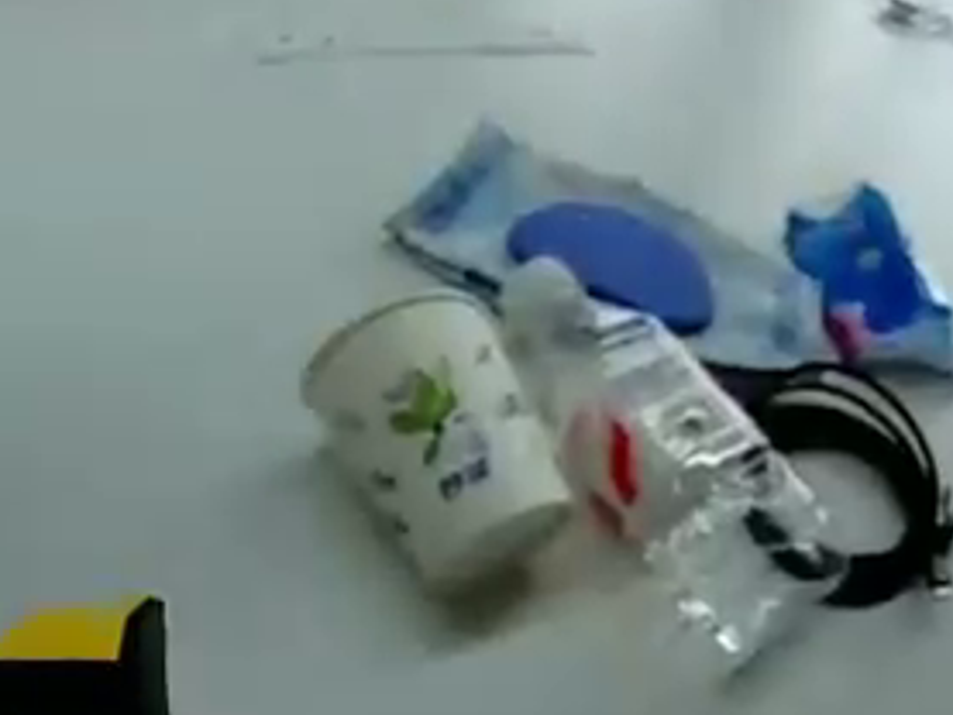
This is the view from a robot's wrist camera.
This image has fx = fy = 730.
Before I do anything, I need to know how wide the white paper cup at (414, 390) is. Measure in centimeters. Around 6.1cm, I'd say.
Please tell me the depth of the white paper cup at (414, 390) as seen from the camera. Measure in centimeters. Depth: 22.0cm.
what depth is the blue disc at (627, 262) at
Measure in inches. Roughly 14.7in from the viewpoint.
